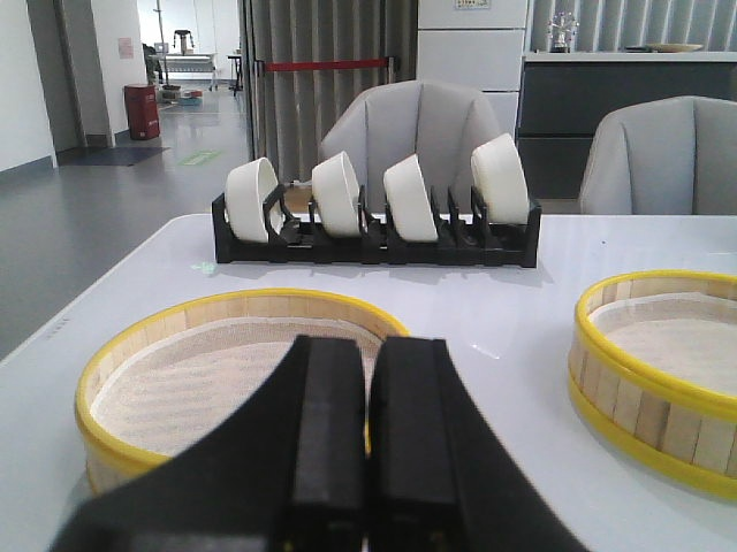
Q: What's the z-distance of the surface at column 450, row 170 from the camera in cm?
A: 154.2 centimetres
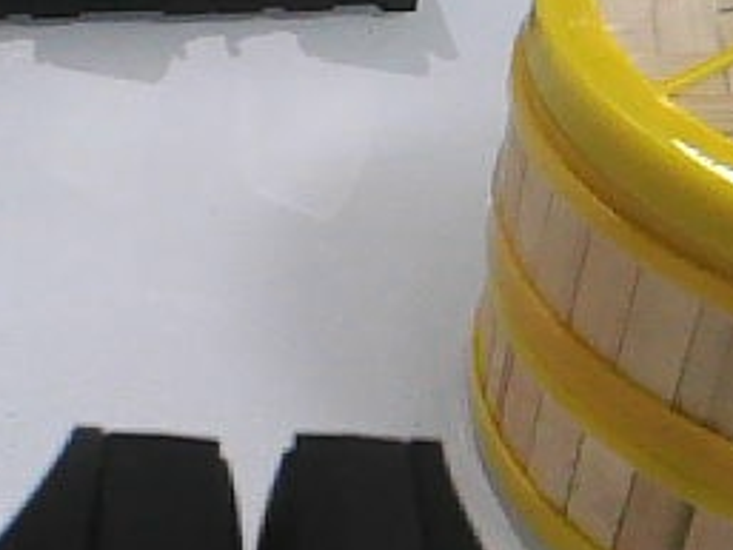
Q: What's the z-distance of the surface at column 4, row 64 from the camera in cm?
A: 61.0 centimetres
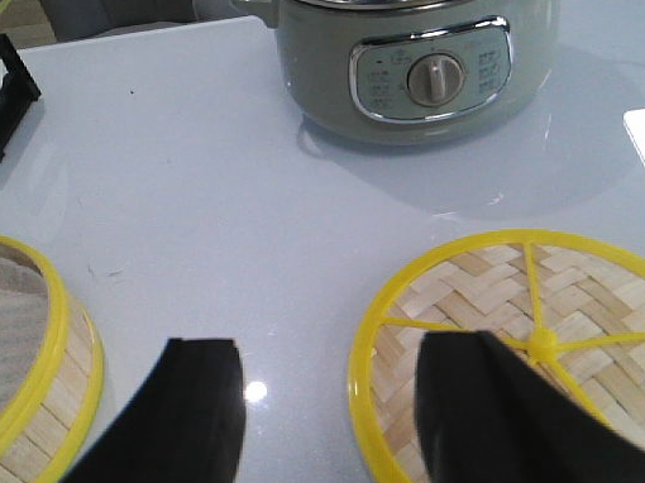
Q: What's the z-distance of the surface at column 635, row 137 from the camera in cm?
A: 50.9 centimetres
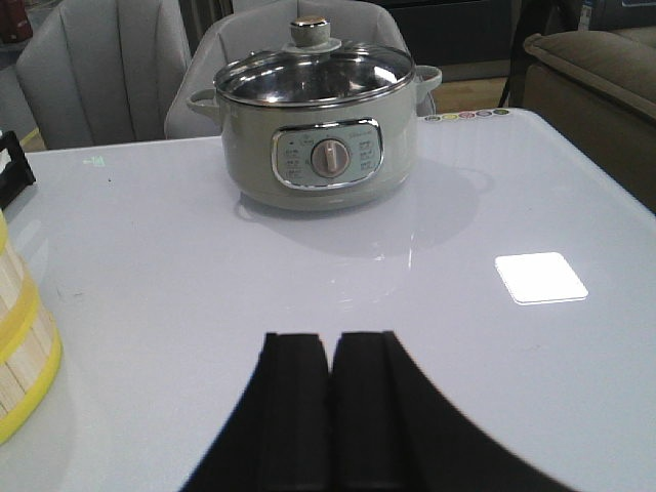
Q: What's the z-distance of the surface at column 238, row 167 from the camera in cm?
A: 59.0 centimetres
